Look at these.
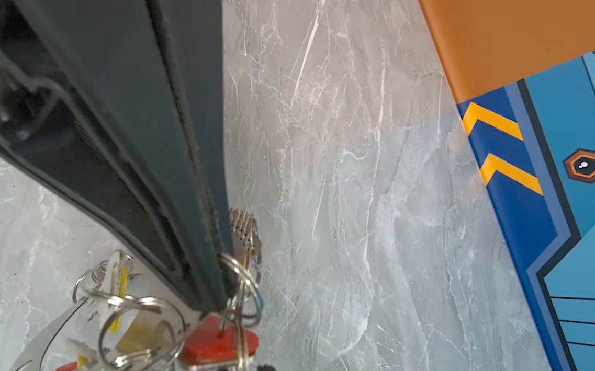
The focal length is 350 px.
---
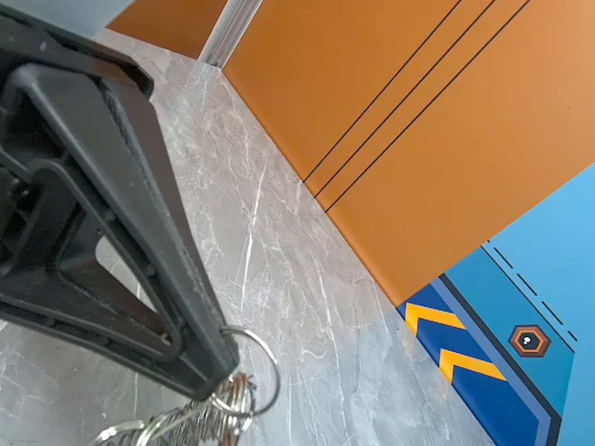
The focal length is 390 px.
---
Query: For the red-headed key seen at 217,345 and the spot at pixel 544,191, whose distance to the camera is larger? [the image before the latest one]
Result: spot at pixel 544,191
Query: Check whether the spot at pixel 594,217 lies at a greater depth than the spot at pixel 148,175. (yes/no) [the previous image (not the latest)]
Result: Yes.
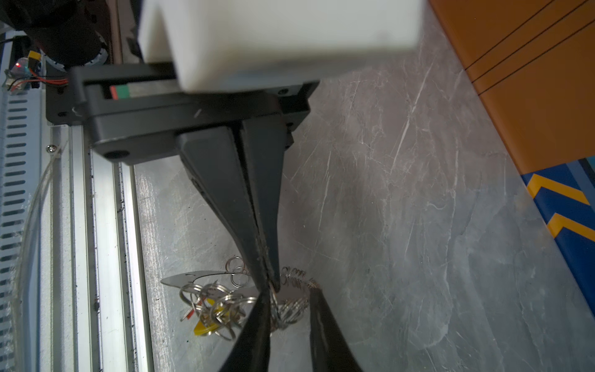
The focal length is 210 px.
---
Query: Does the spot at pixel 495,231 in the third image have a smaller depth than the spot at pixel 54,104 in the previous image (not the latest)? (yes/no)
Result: No.
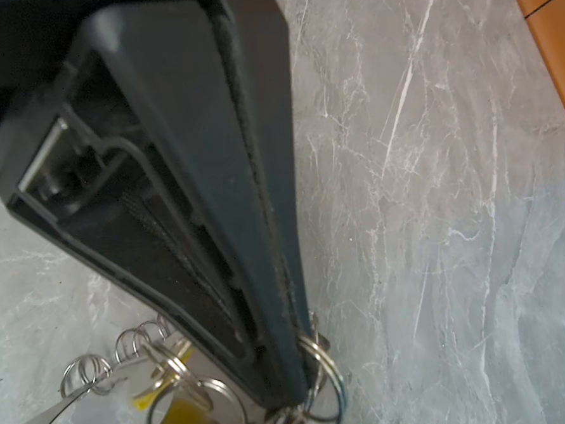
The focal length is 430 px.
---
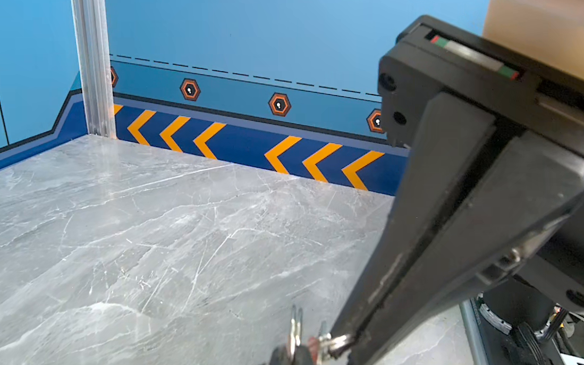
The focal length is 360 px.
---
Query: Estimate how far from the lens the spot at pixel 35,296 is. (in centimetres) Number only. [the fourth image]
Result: 23.3
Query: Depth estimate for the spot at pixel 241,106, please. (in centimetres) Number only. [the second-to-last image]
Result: 8.1
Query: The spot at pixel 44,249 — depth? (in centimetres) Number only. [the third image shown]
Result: 22.4
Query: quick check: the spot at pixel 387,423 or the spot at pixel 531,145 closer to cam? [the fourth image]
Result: spot at pixel 387,423
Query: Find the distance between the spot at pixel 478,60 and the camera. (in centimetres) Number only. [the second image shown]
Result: 63.7
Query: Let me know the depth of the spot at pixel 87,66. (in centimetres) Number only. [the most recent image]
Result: 74.0
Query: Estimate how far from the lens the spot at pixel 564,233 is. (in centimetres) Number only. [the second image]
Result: 59.0
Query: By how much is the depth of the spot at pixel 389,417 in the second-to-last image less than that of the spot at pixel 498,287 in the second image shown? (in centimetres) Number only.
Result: 31.3
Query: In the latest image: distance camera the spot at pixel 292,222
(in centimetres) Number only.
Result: 53.3
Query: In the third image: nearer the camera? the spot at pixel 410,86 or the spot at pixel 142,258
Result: spot at pixel 142,258
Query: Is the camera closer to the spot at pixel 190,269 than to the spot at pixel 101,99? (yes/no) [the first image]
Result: No.
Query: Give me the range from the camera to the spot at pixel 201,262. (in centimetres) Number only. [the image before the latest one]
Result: 8.3
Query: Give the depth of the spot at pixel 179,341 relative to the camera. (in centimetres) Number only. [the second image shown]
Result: 9.3
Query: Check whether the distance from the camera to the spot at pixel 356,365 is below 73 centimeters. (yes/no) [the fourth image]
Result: Yes.
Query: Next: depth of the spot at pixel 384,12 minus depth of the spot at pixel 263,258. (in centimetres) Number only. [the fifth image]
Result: 14.2
